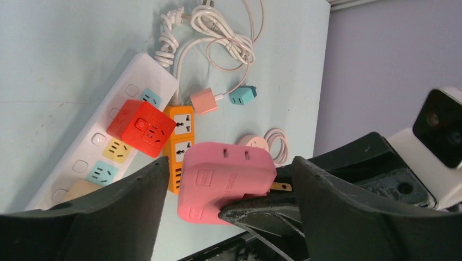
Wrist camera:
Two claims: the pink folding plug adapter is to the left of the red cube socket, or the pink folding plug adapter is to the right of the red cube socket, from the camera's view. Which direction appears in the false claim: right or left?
left

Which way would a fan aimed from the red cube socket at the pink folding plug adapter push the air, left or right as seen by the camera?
right

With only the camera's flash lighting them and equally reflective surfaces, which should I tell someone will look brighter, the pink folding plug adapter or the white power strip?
the pink folding plug adapter

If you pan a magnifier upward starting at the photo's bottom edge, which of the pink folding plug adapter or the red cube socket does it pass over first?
the pink folding plug adapter

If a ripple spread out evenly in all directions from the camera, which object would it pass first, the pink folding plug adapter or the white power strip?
the pink folding plug adapter

